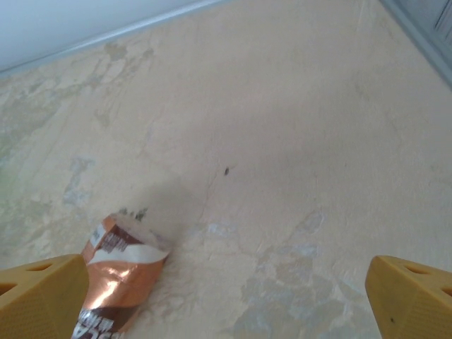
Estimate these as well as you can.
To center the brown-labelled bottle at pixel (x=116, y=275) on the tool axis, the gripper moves 0.071 meters left and 0.071 meters down.
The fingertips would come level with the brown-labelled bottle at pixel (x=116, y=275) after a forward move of 0.060 meters.
